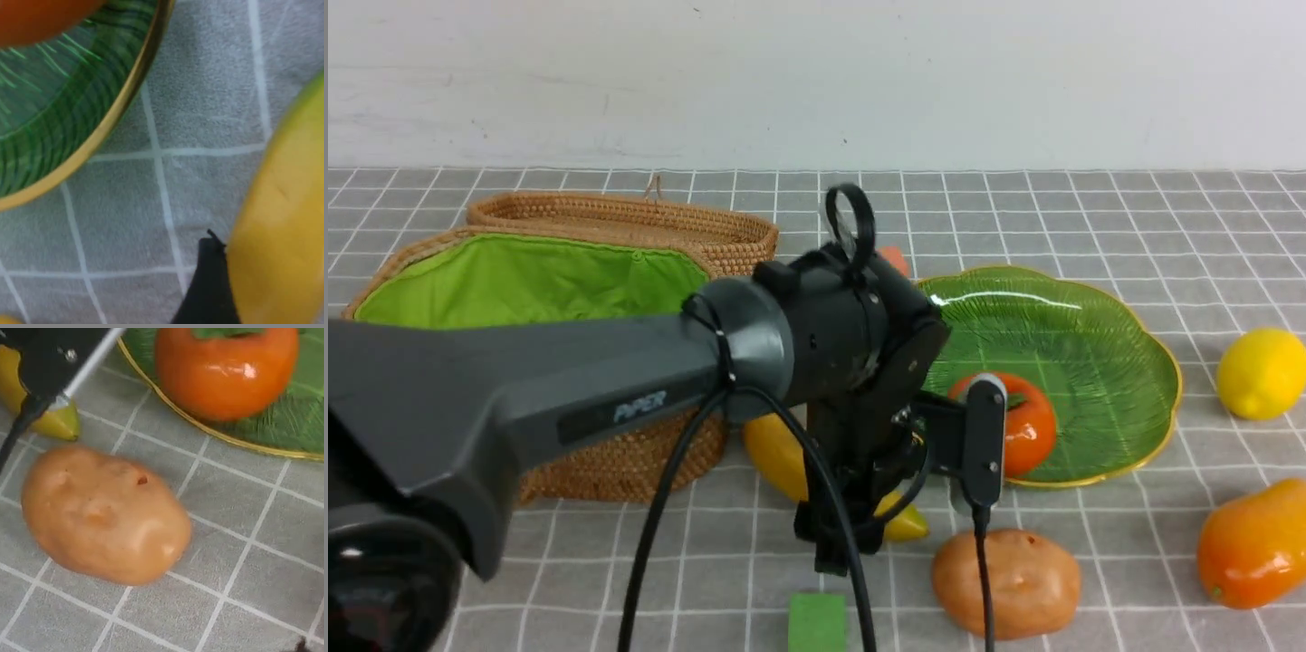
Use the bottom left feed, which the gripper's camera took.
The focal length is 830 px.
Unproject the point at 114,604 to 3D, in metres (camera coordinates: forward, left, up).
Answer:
(0.462, 0.026, -0.064)

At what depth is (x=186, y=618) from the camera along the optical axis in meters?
0.460

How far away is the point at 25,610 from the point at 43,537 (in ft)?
0.150

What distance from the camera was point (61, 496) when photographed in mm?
432

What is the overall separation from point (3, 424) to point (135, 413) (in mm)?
83

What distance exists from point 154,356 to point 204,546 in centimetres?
12.1

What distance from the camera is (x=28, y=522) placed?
0.447 metres

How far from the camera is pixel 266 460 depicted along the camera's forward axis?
1.687ft

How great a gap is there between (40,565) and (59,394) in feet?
0.406

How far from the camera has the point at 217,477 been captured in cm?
50.6

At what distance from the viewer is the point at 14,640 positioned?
44.6cm

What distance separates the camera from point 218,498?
499mm

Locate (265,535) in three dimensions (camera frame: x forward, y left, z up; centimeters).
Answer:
(48.8, -5.8, -2.6)

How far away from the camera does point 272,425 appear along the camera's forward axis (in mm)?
525

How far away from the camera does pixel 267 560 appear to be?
1.575ft

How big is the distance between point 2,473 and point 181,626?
0.143 metres

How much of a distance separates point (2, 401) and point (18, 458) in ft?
0.141

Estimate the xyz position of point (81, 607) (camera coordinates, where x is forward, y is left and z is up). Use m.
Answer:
(0.460, 0.044, -0.065)
